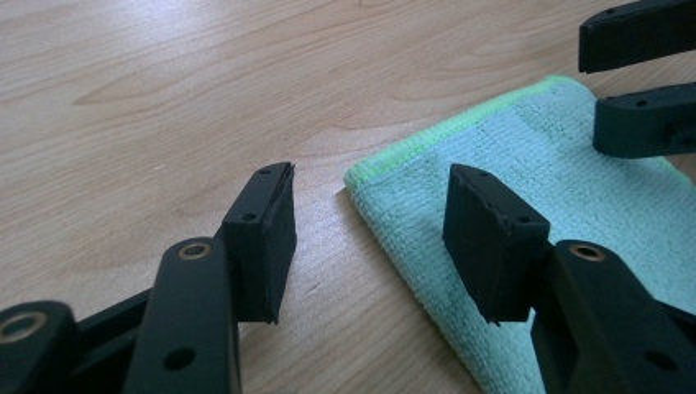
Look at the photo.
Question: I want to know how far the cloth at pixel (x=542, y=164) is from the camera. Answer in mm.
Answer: 124 millimeters

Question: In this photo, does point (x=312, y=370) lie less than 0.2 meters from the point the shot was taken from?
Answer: yes

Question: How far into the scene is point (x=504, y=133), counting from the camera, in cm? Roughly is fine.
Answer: 13 centimeters

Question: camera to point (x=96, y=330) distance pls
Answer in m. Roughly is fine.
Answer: 0.06 meters

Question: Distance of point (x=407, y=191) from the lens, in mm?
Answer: 107 millimeters

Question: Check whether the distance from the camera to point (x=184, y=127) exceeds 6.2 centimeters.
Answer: yes

